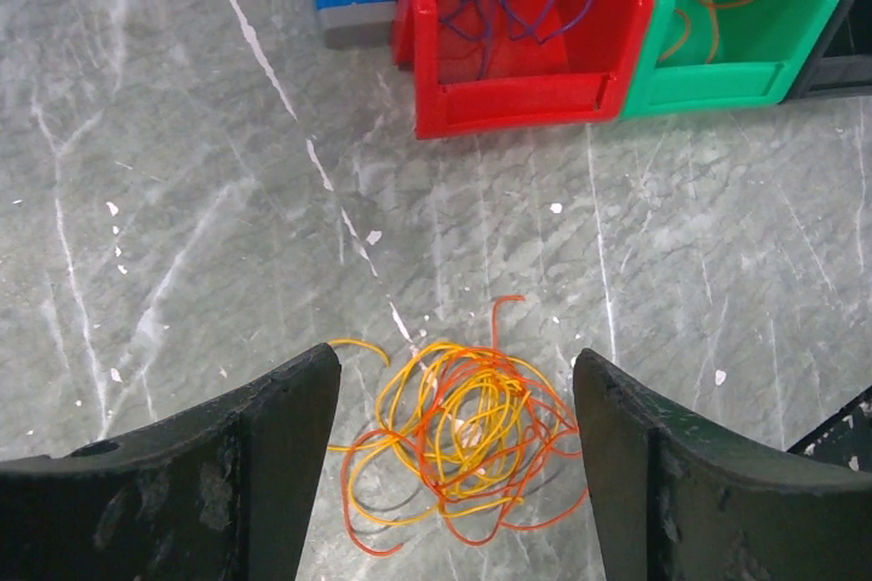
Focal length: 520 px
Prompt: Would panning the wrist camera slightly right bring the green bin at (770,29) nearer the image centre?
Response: yes

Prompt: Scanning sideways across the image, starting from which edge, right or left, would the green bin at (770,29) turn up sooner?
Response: right

